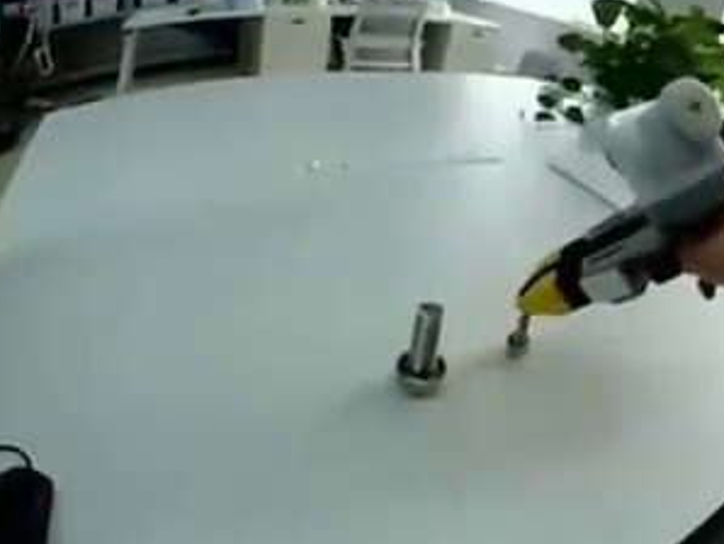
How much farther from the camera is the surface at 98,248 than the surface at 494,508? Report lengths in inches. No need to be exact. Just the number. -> 9
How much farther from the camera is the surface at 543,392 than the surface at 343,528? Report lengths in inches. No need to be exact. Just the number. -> 4
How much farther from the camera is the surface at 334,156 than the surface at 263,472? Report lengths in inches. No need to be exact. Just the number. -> 17
